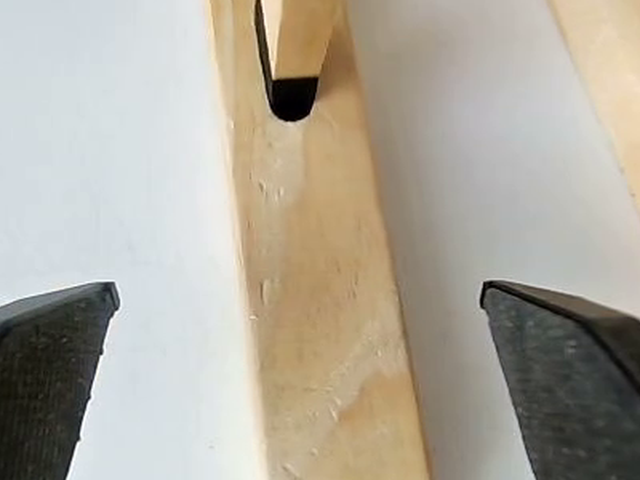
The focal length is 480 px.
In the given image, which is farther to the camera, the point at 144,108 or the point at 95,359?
the point at 144,108

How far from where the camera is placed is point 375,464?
3.99 inches

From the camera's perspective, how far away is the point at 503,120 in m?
0.154

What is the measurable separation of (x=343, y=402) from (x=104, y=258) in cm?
6.6

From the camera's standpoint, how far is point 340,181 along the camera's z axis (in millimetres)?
100

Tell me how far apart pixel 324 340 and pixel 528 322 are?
1.52 inches

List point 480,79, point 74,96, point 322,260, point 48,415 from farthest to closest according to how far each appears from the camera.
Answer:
point 480,79 > point 74,96 > point 322,260 > point 48,415

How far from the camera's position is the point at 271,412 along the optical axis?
0.331 feet

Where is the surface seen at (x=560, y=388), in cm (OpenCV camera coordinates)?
(3.6, 2.2, 7.5)

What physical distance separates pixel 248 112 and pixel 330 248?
1.35 inches

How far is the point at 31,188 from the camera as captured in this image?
11.4 centimetres

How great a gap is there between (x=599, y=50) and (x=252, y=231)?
0.416 feet

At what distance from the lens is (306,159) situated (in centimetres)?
10.2

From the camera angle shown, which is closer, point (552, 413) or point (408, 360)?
point (552, 413)

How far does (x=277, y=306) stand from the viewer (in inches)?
3.77

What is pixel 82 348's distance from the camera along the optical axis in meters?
0.082

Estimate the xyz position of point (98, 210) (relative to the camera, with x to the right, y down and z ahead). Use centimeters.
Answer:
(-5.5, -0.7, 11.7)

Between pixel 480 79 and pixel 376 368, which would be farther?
pixel 480 79

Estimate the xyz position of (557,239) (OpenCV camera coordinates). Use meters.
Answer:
(0.069, 0.000, 0.148)

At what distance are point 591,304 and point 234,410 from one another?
80 millimetres

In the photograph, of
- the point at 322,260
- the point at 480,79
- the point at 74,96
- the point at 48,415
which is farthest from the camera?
the point at 480,79

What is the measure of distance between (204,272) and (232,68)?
5.0 cm

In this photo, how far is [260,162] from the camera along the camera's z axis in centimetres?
10.1
